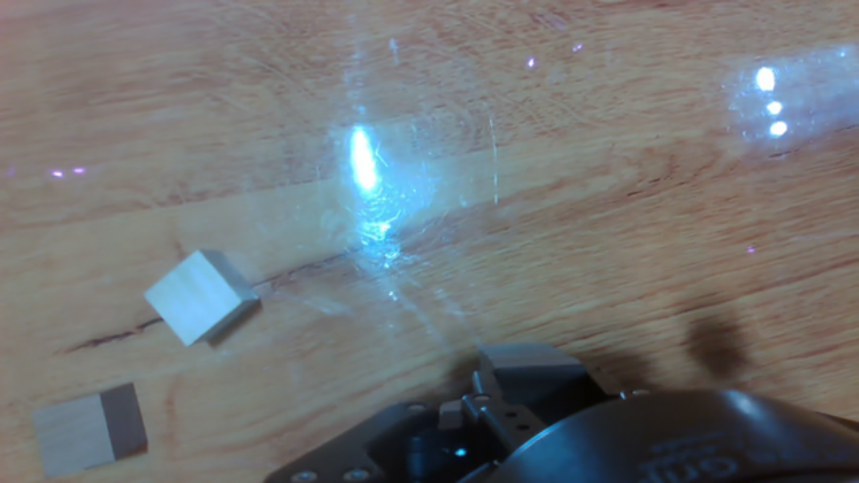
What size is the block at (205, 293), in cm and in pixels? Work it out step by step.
Actual size ≈ 3.7 cm
Endpoints: (167, 325), (235, 269)
Apparent size = √((235 − 167)² + (325 − 269)²) = 88 px
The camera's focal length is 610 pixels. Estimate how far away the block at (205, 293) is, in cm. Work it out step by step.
Depth = focal length × actual size ÷ apparent size = 610 × 3.7 ÷ 88 = 25.6 cm
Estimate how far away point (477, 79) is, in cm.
29.6
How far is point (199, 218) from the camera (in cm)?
29.0
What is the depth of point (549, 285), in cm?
29.4
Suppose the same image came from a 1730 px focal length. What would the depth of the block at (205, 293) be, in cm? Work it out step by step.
Depth = focal length × actual size ÷ apparent size = 1730 × 3.7 ÷ 88 = 72.7 cm
